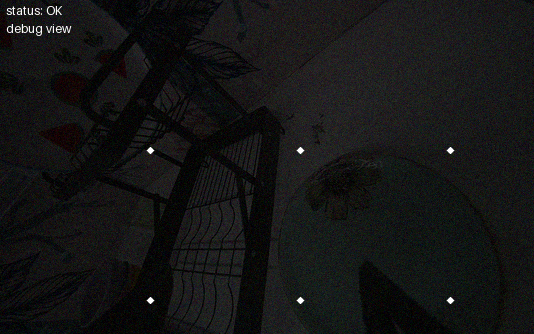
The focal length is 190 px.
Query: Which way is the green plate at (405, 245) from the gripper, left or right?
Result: Right
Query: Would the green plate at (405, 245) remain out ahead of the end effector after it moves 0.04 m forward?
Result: Yes
